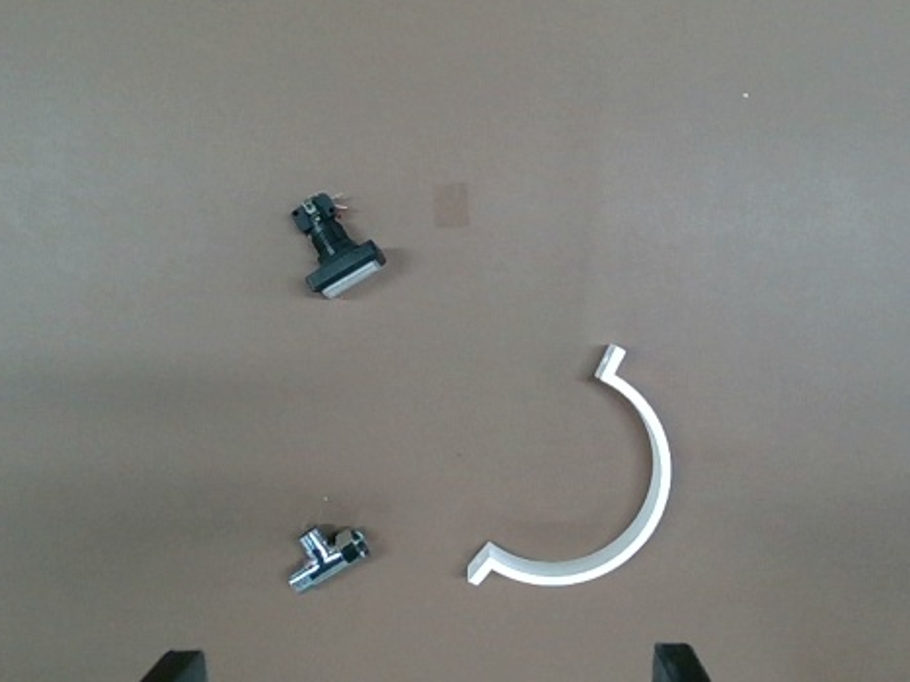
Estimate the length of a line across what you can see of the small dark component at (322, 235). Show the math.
Physical size ≈ 6.3 cm
Endpoints: (302, 205), (354, 283)
Size in pixels = sqrt((354 - 302)^2 + (283 - 205)^2) = 94 px
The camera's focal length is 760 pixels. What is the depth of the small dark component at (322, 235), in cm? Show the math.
Distance from the camera = focal length * physical size / size in pixels = 760 * 6.3 / 94 = 50.9 cm
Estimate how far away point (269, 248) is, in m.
0.513
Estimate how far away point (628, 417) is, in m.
0.535
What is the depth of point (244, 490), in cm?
53.3
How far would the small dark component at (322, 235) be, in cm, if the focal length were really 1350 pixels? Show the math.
Distance from the camera = focal length * physical size / size in pixels = 1350 * 6.3 / 94 = 90.5 cm
